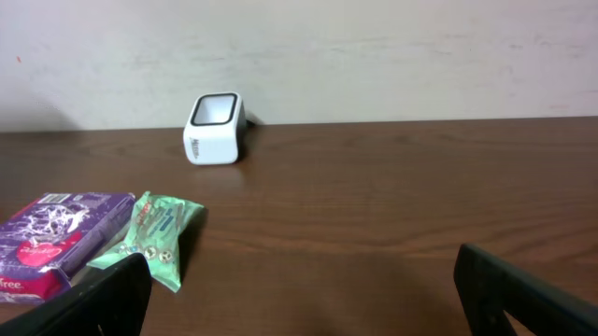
Seen from the camera, of the surface at [332, 263] and the surface at [276, 211] the further one is the surface at [276, 211].
The surface at [531, 69] sits 0.508 meters from the camera.
Between the surface at [24, 174] and the surface at [129, 226], the one closer to the camera is the surface at [129, 226].
Relative to the camera, the surface at [84, 255] sits at a depth of 0.283 meters.
